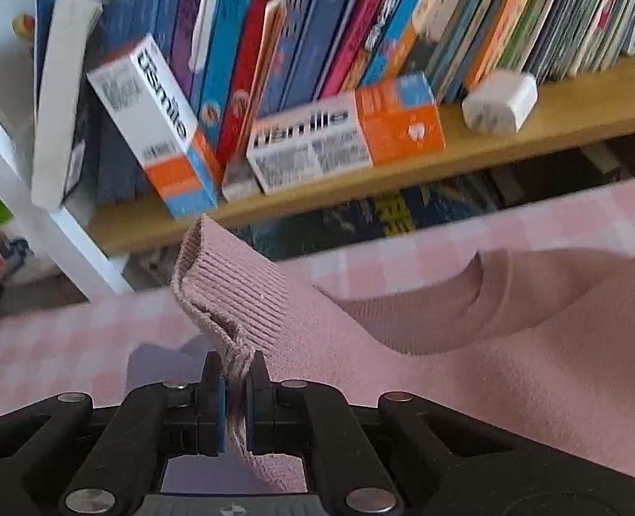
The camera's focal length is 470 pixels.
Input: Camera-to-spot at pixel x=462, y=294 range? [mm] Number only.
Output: 282
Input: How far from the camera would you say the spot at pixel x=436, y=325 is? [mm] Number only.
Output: 272
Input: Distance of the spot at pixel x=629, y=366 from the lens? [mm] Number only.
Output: 196
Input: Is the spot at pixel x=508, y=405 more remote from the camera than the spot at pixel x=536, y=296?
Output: no
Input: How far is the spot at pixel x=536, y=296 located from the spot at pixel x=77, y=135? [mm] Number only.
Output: 326
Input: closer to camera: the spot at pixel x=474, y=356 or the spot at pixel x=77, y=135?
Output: spot at pixel x=474, y=356
